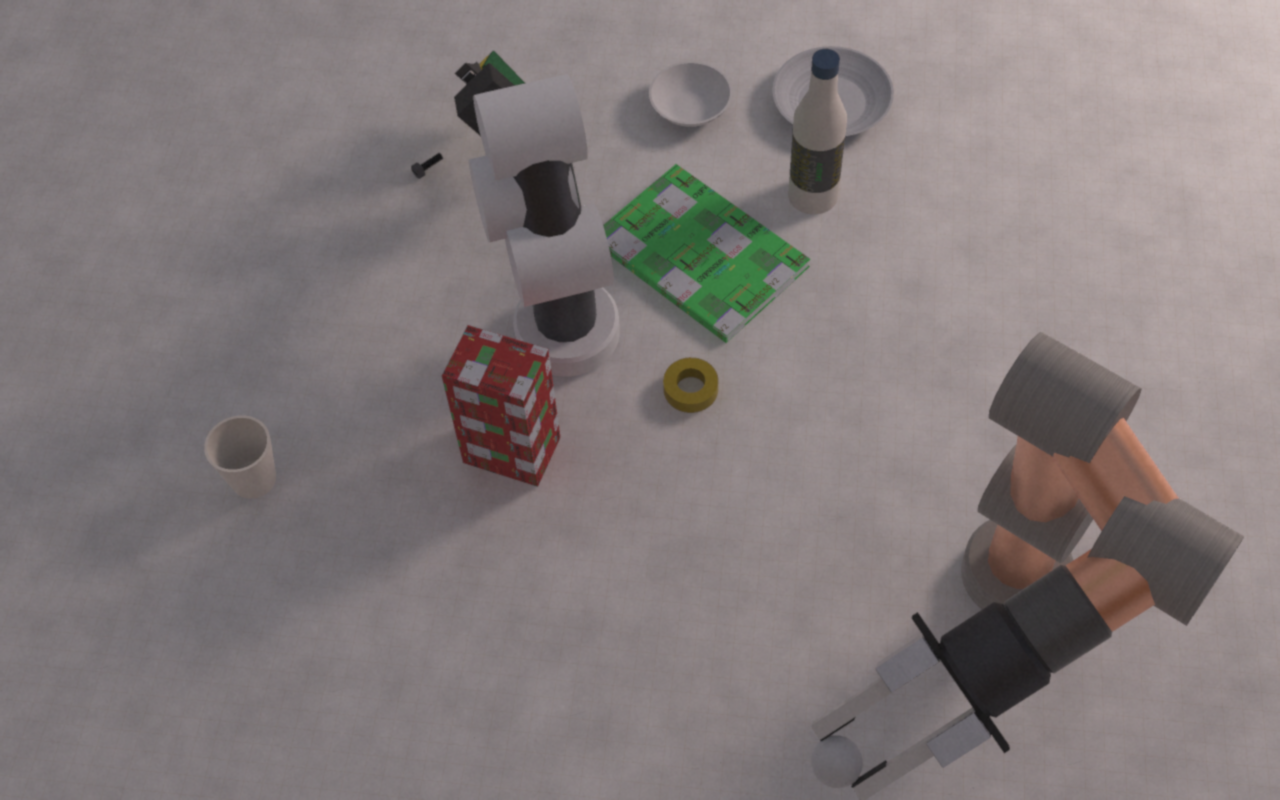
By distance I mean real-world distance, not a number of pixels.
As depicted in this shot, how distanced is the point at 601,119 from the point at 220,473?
661 mm

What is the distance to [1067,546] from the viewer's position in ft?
4.930

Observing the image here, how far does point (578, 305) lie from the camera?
176.4 cm

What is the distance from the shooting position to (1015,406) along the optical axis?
51.55 inches

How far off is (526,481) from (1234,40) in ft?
3.525

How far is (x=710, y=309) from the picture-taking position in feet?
6.090

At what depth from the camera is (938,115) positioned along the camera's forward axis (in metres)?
2.018

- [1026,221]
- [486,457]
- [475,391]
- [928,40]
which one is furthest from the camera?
[928,40]

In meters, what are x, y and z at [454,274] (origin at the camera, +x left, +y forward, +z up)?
(0.217, 1.912, 0.147)

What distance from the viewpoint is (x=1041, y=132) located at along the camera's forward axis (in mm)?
1999

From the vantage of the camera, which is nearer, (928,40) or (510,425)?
(510,425)

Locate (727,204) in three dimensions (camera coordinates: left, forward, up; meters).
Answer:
(-0.103, 1.935, 0.231)

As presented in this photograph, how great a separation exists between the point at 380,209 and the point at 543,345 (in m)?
0.306

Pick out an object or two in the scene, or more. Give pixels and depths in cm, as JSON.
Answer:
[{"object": "bolt", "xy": [425, 165], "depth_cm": 198.4}, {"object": "bottle", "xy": [818, 139], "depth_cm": 182.9}]

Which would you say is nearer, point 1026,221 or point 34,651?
point 34,651

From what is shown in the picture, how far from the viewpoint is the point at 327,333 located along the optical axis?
6.146 feet

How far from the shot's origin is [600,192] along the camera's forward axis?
1.970 m

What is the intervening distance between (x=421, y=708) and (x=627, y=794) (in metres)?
0.224
